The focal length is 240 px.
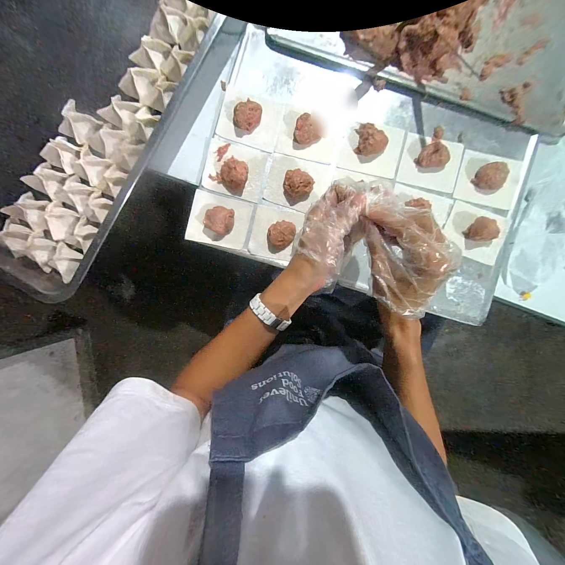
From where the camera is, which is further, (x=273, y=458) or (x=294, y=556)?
(x=273, y=458)

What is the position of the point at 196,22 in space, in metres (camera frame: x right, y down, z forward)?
(-0.115, -0.344, 0.316)

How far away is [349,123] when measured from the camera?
1.139 ft

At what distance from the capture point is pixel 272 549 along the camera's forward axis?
0.13 meters

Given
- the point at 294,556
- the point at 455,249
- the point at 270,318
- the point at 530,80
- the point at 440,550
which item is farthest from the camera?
the point at 530,80

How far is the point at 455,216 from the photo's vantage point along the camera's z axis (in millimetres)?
350

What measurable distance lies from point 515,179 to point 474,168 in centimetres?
6.2

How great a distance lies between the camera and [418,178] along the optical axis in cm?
35.2

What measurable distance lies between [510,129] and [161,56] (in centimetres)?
50.6

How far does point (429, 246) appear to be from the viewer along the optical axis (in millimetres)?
207

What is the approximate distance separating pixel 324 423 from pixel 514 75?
1.736 ft

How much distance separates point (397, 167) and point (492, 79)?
6.95 inches

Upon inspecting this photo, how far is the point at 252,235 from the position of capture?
35.0 centimetres

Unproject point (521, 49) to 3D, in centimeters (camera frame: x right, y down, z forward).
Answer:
(34.5, -33.6, 34.4)

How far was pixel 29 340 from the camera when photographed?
804 millimetres

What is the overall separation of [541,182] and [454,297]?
0.679ft

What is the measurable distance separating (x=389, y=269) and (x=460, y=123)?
0.962 feet

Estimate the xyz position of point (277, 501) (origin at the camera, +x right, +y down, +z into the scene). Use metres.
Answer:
(-0.003, 0.140, 0.152)

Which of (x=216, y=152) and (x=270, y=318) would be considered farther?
(x=216, y=152)

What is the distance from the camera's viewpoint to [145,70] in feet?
1.05

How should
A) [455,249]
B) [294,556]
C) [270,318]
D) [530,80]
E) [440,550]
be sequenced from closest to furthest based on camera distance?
[294,556] < [440,550] < [455,249] < [270,318] < [530,80]

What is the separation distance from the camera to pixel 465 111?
344mm

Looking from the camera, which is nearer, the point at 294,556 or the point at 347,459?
the point at 294,556
